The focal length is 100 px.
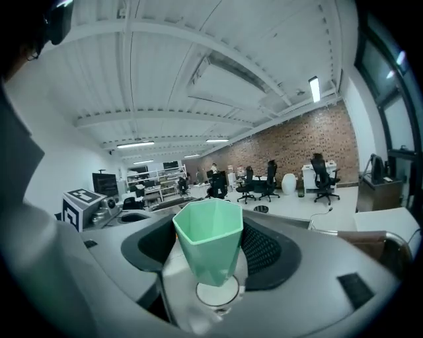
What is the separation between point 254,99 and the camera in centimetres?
184.1

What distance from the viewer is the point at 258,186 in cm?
312.7

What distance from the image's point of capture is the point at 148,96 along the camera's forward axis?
5.103 feet

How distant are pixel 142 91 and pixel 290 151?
14.807ft

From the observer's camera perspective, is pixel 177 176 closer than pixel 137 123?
No

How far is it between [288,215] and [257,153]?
2.899m

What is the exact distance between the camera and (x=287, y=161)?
3102mm

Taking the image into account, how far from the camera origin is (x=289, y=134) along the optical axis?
2867 mm

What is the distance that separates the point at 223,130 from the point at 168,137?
2448 mm

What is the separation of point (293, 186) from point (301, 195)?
0.485 m

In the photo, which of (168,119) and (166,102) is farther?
(168,119)

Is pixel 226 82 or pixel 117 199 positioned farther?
pixel 117 199

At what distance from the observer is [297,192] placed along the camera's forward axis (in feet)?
8.687

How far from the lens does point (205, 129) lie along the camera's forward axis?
12.943 ft

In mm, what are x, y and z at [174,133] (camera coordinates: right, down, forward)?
(-1382, -1427, 3768)

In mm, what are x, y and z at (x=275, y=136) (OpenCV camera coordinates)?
(2557, -1270, 3339)

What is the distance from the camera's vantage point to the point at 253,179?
3202mm
